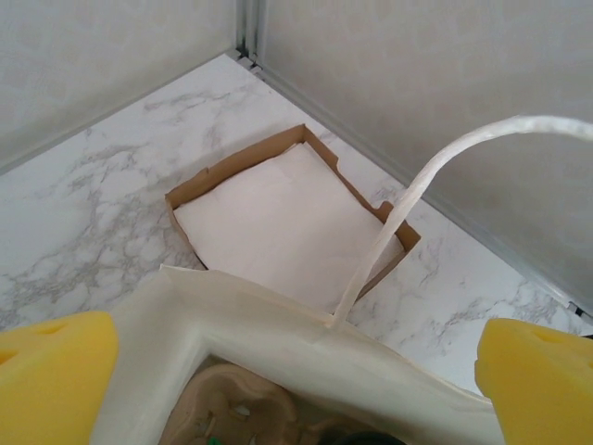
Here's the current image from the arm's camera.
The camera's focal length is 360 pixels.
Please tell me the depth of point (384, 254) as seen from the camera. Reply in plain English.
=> It's 42.2 cm away.
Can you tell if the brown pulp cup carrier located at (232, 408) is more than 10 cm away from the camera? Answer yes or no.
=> yes
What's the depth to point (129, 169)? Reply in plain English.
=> The depth is 45.9 cm.
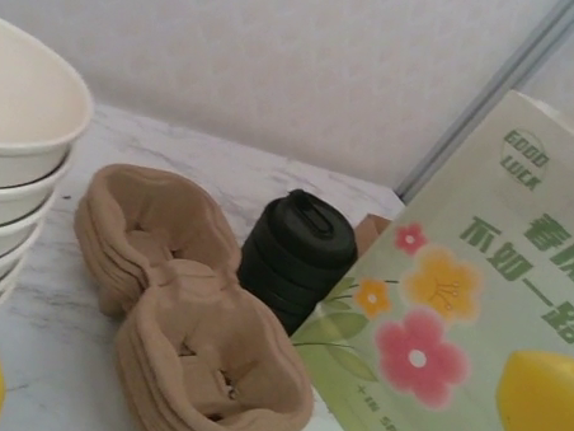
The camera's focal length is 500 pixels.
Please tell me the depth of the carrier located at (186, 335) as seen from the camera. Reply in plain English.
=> It's 31.0 cm away.
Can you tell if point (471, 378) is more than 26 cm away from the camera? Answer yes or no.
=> yes
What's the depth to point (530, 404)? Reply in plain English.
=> The depth is 8.9 cm.
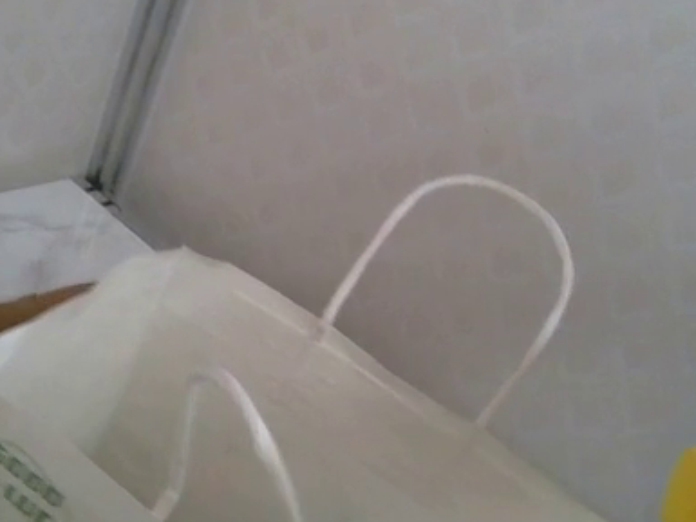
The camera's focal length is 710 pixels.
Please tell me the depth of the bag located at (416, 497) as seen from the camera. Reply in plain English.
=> It's 30.2 cm away.
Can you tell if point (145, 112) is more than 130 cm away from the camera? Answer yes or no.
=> no
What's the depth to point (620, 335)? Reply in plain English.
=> The depth is 61.5 cm.
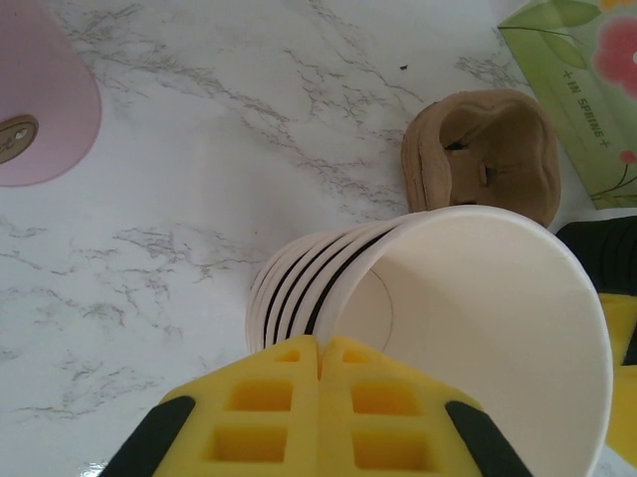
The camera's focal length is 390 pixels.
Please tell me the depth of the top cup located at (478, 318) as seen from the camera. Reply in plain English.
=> It's 14.2 cm away.
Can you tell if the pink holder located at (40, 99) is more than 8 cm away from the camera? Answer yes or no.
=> yes
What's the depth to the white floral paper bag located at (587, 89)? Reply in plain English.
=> The depth is 32.4 cm.
